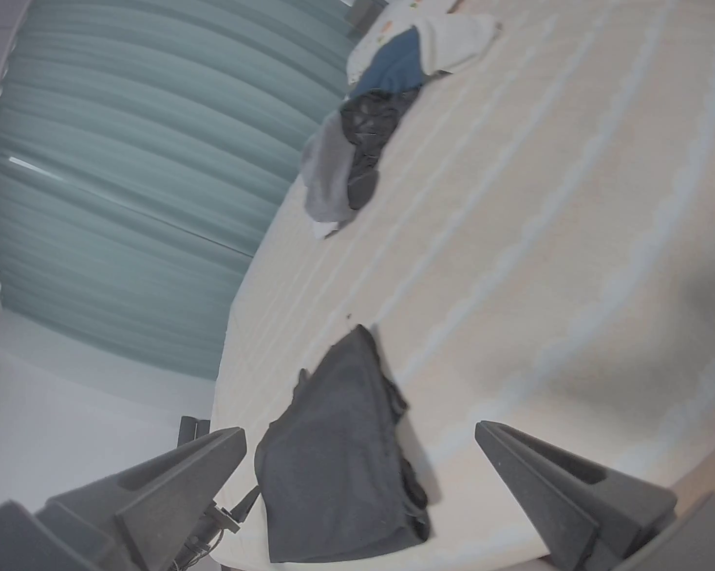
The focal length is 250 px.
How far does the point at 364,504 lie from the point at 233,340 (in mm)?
1078

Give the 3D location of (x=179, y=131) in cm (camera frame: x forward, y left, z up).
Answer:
(114.8, 101.8, 91.4)

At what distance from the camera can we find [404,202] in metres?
0.319

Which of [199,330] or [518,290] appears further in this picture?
[199,330]

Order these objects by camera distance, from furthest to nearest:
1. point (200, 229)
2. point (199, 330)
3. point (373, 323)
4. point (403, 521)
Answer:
point (199, 330), point (200, 229), point (373, 323), point (403, 521)

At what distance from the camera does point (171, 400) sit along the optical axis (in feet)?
6.377

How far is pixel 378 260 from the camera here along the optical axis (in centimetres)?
32.1

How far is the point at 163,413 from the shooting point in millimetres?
1824

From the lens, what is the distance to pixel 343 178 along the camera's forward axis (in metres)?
0.401

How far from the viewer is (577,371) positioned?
0.108 m

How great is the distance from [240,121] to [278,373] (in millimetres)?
1449

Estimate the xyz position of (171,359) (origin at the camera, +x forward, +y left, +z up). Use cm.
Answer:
(206.9, 183.6, -70.1)

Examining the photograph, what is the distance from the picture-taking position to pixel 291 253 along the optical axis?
0.702m

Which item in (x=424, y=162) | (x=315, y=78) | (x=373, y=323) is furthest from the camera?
(x=315, y=78)

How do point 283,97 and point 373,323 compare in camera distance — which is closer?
point 373,323

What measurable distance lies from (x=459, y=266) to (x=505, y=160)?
113 mm

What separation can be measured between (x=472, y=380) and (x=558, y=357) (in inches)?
2.40

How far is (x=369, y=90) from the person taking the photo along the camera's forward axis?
1.337 ft

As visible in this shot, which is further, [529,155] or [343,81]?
[343,81]

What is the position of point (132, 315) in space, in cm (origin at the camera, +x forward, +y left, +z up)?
(168.6, 191.9, -22.2)

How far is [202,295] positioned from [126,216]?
818mm

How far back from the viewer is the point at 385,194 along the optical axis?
37.1 centimetres

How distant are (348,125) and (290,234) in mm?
466
